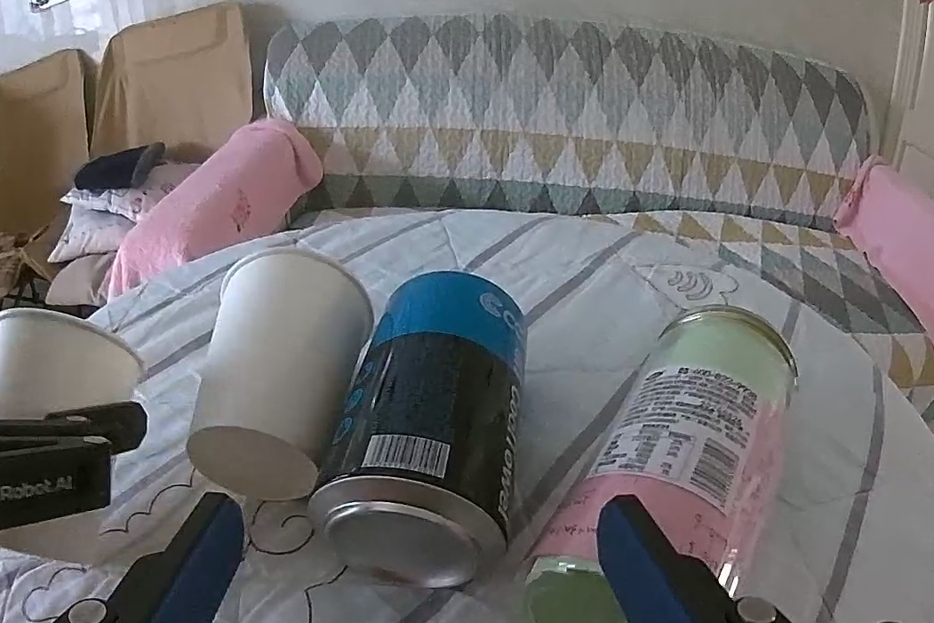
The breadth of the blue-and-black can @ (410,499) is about 6.0 centimetres.
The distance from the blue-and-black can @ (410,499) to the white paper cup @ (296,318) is 9.5 centimetres.
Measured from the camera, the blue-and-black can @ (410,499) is 15.1 centimetres away.
